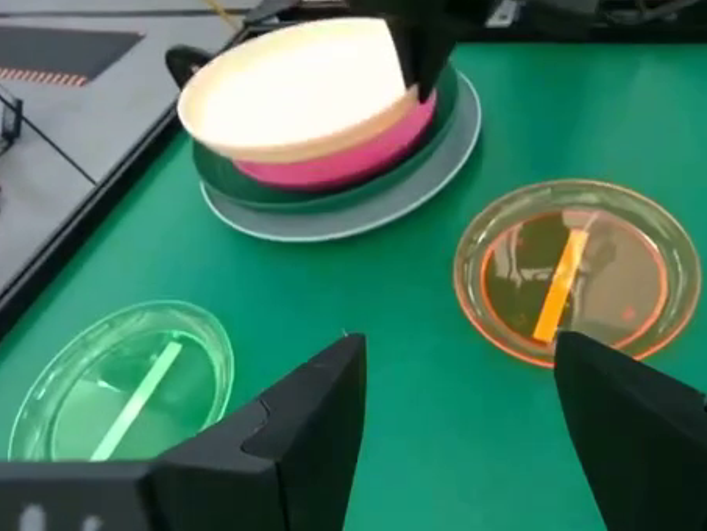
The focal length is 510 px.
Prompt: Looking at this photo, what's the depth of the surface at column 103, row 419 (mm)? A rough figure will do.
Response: Around 364 millimetres.

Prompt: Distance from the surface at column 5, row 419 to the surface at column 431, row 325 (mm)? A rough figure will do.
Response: Around 314 millimetres.

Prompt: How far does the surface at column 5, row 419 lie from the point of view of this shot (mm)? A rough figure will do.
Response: Around 389 millimetres.

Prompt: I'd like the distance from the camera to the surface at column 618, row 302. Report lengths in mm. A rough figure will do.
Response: Around 306 millimetres.

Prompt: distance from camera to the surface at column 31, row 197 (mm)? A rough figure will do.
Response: Around 2224 millimetres.

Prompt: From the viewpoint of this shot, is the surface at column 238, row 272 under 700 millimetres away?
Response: Yes.

